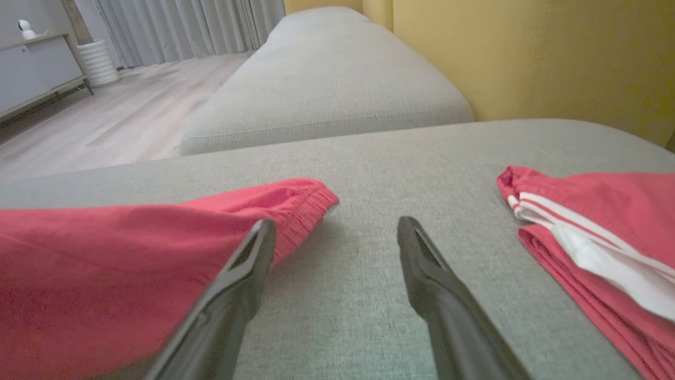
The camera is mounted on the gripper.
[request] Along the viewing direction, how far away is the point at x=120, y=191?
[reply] ~0.305 metres
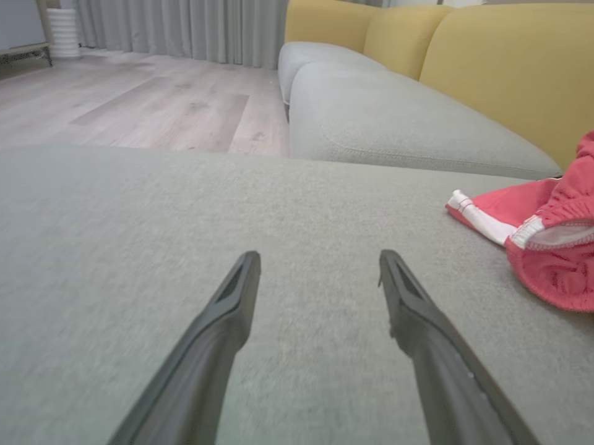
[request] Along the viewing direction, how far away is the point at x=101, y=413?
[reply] ~0.119 metres
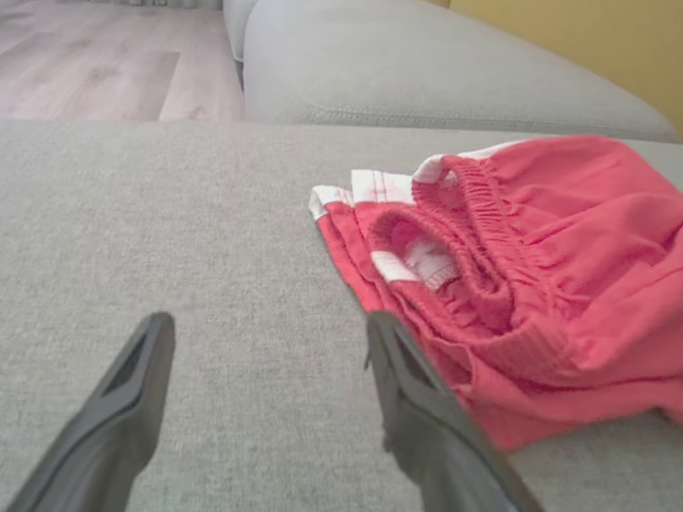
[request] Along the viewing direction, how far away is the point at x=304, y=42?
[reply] ~0.809 metres
